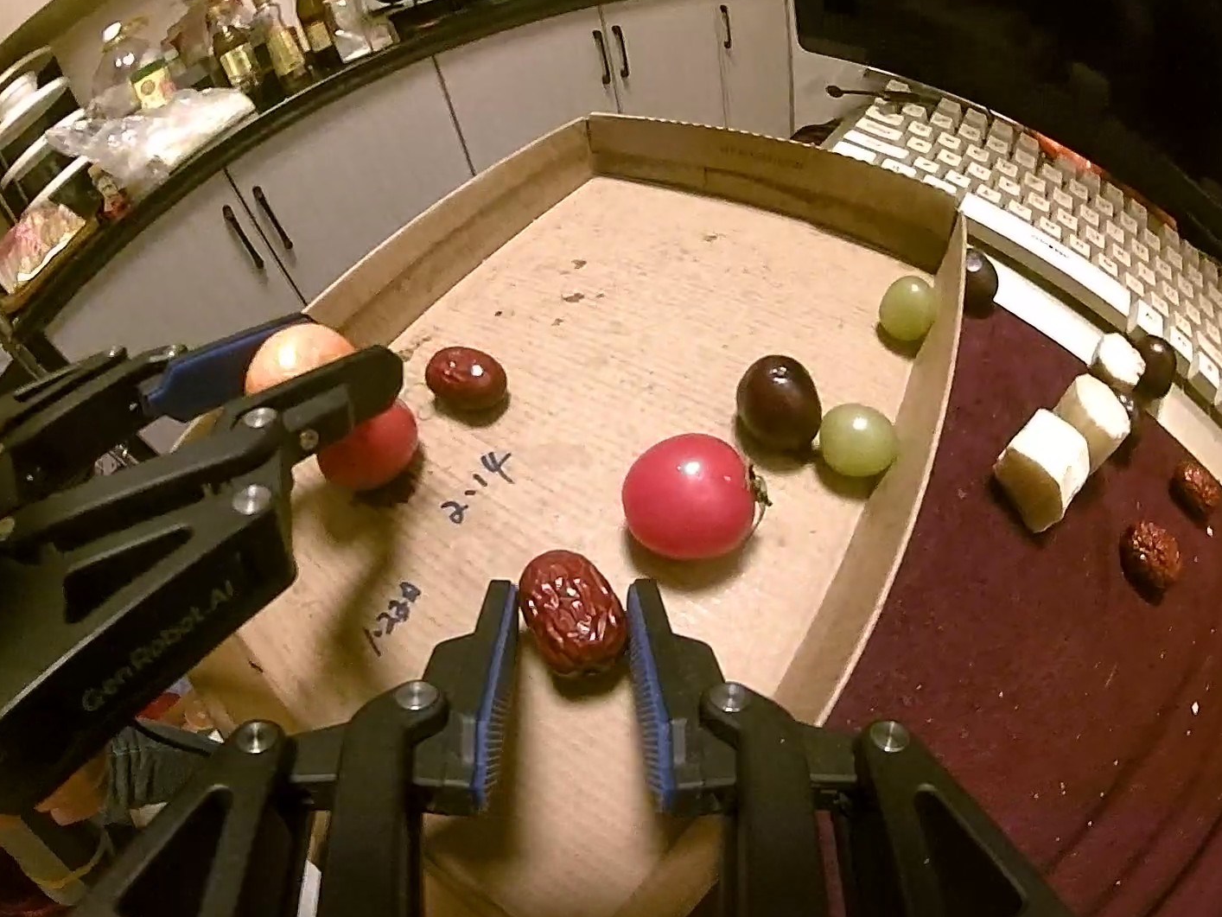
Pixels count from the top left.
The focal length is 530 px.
How far does the wrinkled red date at x=571, y=610 lie from the point of view of this shot, in cm? approx. 11.5cm
The wrinkled red date at x=571, y=610 width, in cm? approx. 2.1cm
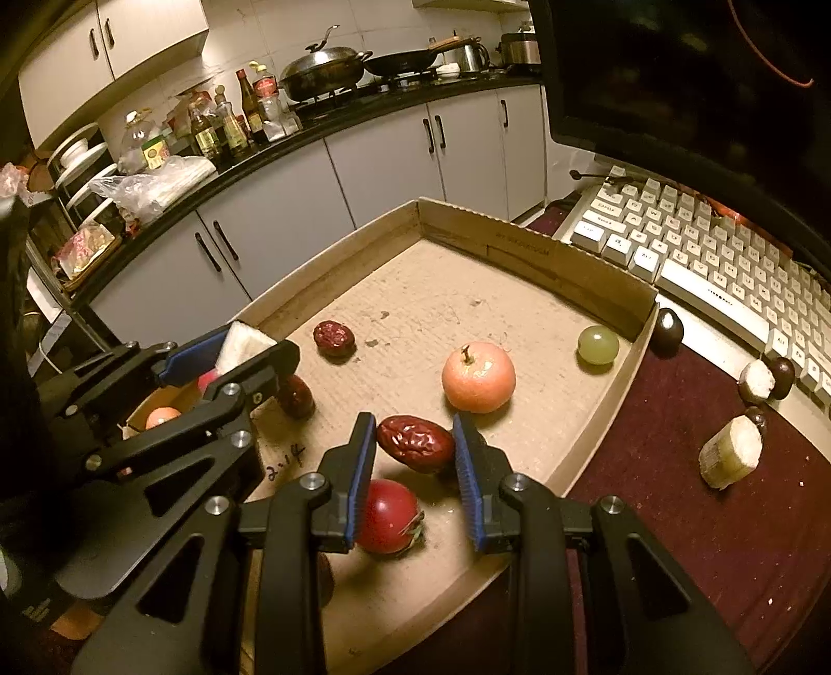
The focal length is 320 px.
How far does the white keyboard at x=650, y=228 lie from the point of view of this shot, in cm? approx. 18.7cm
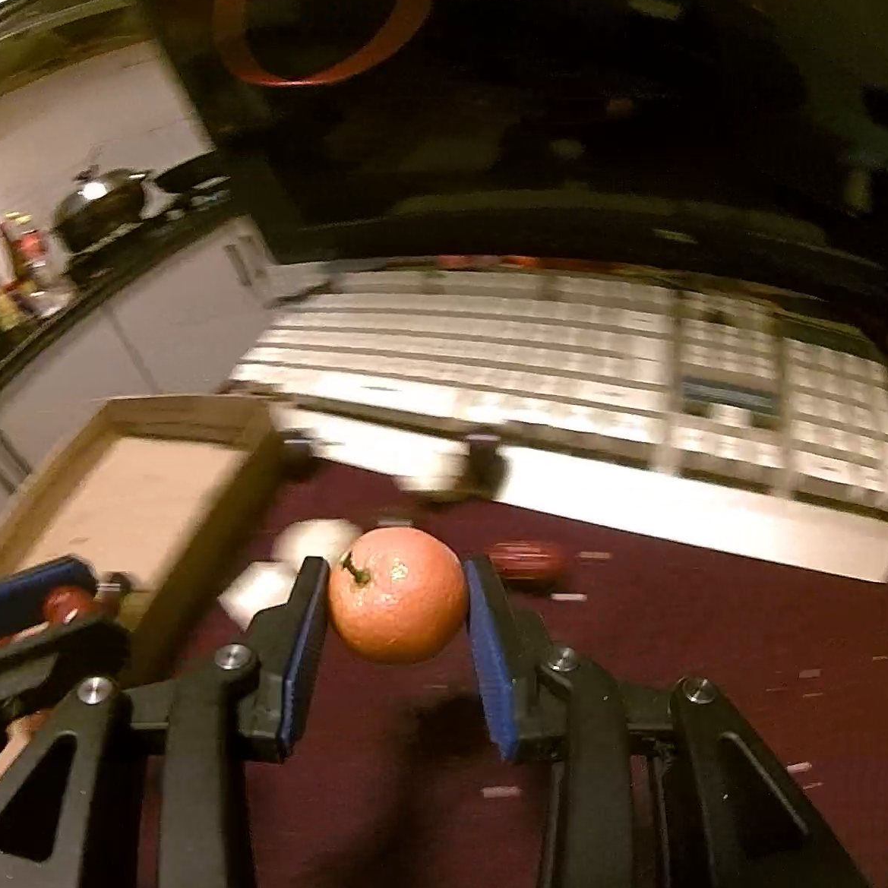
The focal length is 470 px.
How far does the dark red cloth at x=380, y=835 lie from the point of view of this shot, in cm? approx. 12.2cm
